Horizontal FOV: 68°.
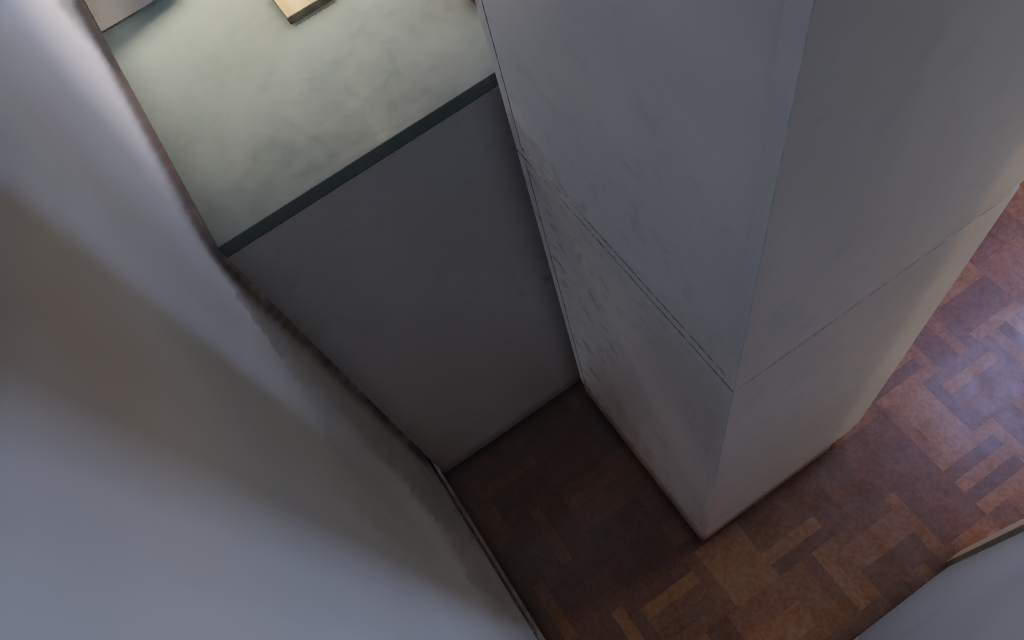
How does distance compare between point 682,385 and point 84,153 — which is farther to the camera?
point 682,385

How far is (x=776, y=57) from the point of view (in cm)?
36.2

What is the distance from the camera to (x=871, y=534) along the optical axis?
1383 mm

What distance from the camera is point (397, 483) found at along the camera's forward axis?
98.4cm

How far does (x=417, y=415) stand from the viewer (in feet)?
4.32

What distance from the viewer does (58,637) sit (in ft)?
0.72

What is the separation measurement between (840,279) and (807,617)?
0.93 metres

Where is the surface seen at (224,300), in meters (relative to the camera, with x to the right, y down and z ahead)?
(-0.267, -0.018, 0.711)

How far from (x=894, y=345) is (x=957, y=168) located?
1.569ft

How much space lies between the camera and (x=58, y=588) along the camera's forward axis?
23.4cm

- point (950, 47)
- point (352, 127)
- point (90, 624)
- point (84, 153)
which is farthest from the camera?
point (352, 127)

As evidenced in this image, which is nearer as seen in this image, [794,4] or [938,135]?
[794,4]

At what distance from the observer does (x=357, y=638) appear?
1.514 ft

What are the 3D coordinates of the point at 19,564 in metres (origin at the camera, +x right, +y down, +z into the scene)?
(-0.144, 0.072, 0.224)

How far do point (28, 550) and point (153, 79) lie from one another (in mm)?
826

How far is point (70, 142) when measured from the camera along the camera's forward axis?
0.56 meters

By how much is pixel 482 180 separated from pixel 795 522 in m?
0.91

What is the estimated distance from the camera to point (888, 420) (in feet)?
4.81

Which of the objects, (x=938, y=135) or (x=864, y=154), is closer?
(x=864, y=154)

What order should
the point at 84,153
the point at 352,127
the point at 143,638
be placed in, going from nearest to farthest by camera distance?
1. the point at 143,638
2. the point at 84,153
3. the point at 352,127

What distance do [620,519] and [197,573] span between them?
4.047 ft

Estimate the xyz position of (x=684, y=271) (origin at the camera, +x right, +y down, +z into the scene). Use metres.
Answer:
(0.146, -0.041, 0.648)

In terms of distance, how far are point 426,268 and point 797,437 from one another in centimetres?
60.1
